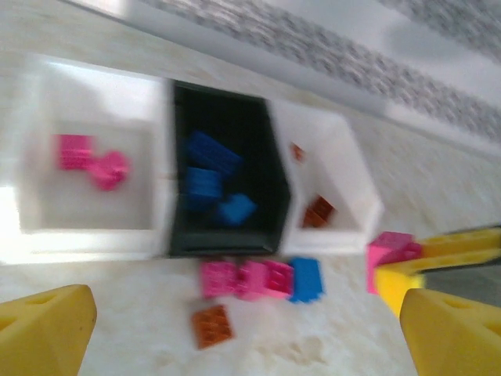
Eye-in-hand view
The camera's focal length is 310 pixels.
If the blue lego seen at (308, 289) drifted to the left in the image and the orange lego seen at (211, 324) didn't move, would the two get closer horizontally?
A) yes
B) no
A

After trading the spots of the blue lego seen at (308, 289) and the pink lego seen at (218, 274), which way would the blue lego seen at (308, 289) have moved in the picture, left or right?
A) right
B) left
B

